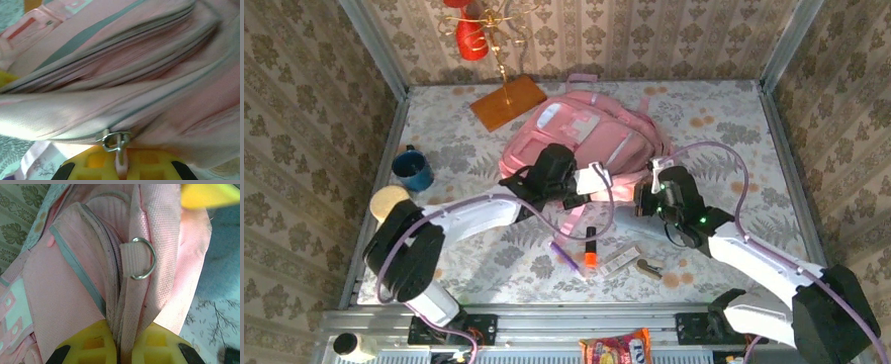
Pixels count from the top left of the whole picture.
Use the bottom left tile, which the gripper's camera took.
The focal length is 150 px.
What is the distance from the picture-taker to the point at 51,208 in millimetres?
437

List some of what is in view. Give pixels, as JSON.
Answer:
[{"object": "metal D-ring", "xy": [144, 259]}]

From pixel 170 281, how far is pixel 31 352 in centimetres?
18.3

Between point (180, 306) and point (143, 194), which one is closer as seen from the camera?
point (143, 194)

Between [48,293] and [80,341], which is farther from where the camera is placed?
[48,293]

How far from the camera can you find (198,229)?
0.334ft

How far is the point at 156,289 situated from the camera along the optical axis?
2.40 inches

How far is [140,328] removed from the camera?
6.5cm

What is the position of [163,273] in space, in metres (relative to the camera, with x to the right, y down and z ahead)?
(0.018, 0.000, 0.062)

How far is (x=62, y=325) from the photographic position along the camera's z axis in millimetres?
138

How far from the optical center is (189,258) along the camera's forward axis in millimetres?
100

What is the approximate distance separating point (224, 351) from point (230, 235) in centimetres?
12.9

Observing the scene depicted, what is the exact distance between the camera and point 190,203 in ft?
0.314

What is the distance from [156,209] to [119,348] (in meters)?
0.062

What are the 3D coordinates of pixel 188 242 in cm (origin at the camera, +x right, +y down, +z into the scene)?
(4.7, -2.2, 10.0)

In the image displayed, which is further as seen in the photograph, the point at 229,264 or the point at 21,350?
the point at 21,350

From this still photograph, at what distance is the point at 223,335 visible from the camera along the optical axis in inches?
6.43
